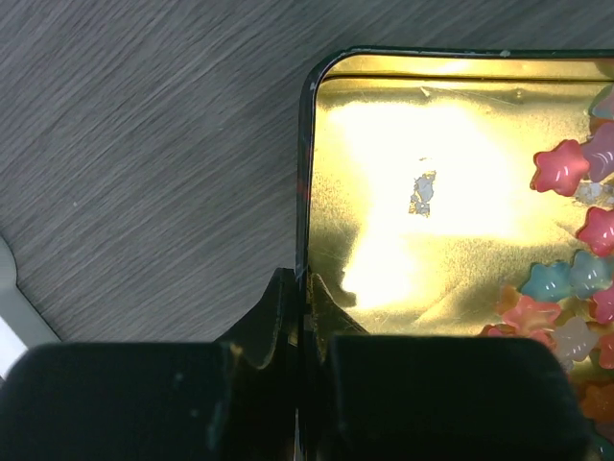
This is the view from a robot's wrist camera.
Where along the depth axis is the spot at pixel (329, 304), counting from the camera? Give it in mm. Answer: 105 mm
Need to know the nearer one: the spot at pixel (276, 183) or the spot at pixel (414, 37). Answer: The spot at pixel (414, 37)
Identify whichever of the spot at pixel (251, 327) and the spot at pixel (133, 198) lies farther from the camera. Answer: The spot at pixel (133, 198)
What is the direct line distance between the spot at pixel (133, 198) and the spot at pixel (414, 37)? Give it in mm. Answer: 157 mm
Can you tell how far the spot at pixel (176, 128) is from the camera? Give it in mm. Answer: 185 mm
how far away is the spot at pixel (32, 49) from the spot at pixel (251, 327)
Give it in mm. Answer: 195 mm
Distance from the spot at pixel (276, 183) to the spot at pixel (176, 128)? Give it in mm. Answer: 57 mm
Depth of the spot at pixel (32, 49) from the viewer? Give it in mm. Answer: 186 mm
